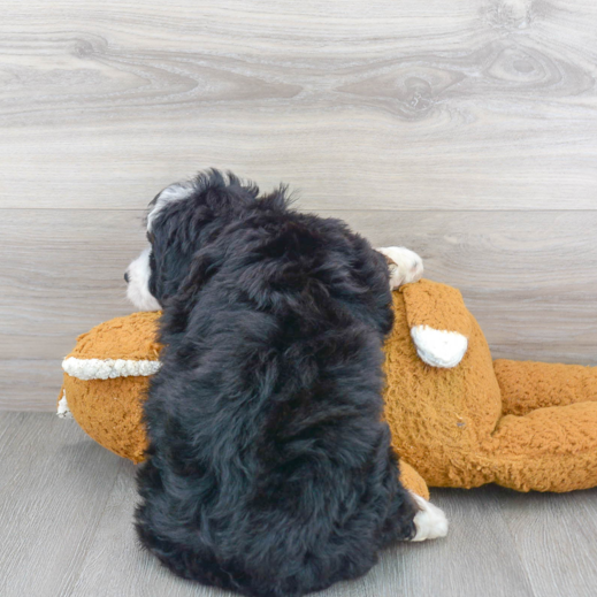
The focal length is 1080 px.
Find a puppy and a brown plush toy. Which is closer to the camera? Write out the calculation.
Puppy: at (267, 395), depth ≈ 70.7 cm
Brown plush toy: at (484, 412), depth ≈ 85.0 cm
Compare the depths: 70.7 < 85.0
Closer to the camera: puppy
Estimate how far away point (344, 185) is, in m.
0.95
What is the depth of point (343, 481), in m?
0.72
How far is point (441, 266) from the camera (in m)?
0.97
